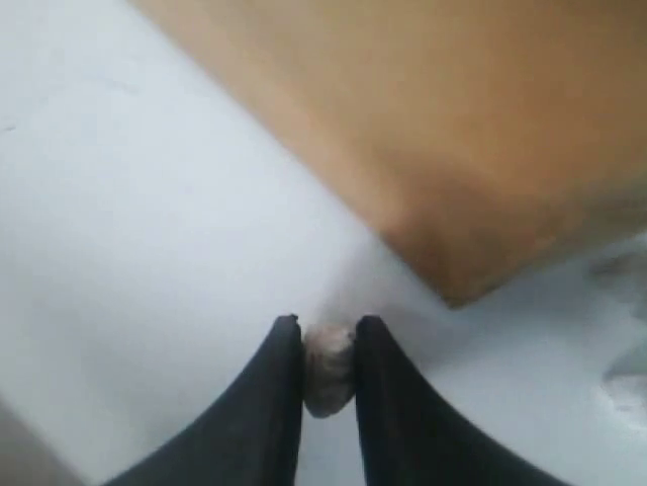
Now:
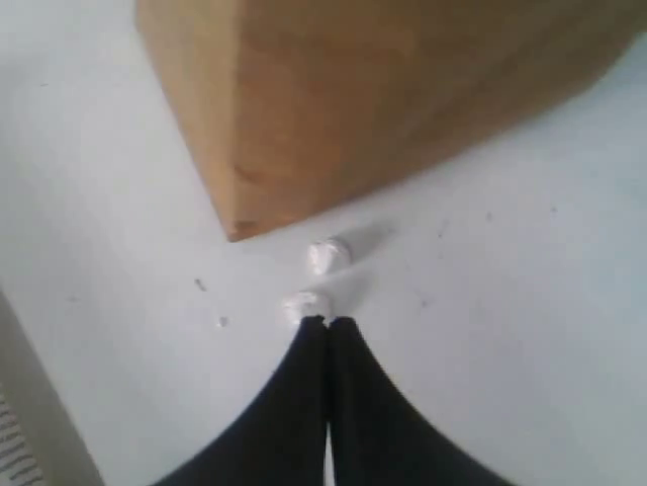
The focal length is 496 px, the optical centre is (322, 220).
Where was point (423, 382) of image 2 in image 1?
out of view
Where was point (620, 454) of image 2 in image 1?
out of view
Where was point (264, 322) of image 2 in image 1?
[556, 423]
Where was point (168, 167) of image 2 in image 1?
[278, 177]
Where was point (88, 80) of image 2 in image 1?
[97, 64]
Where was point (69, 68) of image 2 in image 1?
[59, 53]
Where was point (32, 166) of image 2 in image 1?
[56, 239]
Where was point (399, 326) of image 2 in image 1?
out of view
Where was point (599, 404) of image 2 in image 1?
out of view
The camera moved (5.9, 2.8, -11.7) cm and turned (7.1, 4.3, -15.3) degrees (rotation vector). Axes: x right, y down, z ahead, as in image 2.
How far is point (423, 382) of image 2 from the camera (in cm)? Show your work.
In image 1: out of view, so can't triangulate
Depth ≈ 22.9 cm
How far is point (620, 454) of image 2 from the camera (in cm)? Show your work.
In image 1: out of view, so can't triangulate
Depth ≈ 22.4 cm
